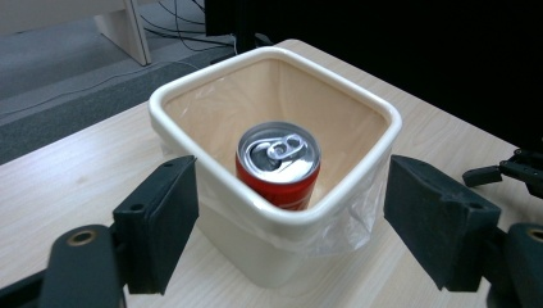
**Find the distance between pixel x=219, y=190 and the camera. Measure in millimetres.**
Roughly 175 mm.

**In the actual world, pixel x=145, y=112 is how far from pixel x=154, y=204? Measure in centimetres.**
roughly 39.0 cm

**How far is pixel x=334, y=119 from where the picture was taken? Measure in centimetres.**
Pixel x=334, y=119 sits about 27.8 cm away.

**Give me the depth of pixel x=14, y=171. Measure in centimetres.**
It's 32.7 cm away.

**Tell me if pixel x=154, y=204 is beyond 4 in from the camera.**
nope

